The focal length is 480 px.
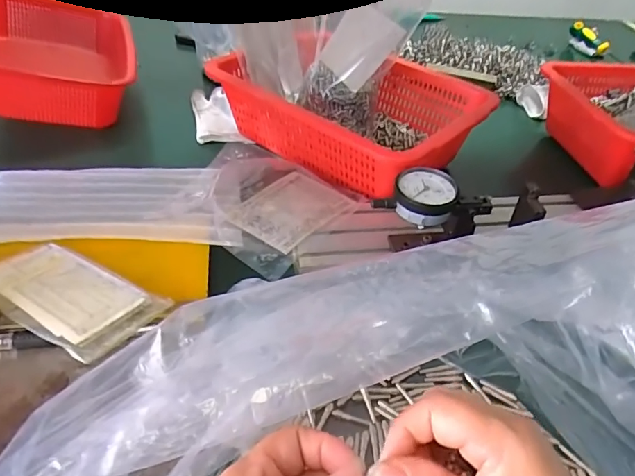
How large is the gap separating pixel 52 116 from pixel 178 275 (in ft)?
1.09

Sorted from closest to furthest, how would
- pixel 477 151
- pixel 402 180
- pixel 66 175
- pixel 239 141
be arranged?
1. pixel 402 180
2. pixel 66 175
3. pixel 239 141
4. pixel 477 151

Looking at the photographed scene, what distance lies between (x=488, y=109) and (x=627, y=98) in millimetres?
284

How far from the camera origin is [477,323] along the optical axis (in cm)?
24.1

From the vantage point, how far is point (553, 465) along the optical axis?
21.3 cm

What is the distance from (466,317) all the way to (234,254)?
0.25m

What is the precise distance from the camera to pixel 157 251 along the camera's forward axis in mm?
428

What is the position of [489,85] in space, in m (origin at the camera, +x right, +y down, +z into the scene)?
(0.293, -0.260, 0.802)

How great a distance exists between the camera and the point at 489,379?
1.208 ft

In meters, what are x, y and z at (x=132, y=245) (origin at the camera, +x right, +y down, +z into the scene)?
(-0.163, 0.006, 0.434)

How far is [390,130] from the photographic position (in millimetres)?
627

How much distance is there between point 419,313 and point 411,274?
0.04m

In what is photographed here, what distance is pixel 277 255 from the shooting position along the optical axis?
0.43m

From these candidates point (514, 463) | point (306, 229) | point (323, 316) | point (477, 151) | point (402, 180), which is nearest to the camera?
point (514, 463)

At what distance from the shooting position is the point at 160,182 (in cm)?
53.7

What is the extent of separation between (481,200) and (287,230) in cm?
17.9

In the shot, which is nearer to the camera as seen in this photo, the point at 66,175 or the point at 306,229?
the point at 306,229

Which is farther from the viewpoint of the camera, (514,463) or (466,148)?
(466,148)

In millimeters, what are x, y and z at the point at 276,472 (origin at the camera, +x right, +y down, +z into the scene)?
(-21, 120, 247)

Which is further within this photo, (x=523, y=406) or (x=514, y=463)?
(x=523, y=406)

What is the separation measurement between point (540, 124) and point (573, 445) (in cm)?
56.4

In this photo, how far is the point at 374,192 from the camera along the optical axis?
0.51 m

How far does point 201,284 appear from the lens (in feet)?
1.35
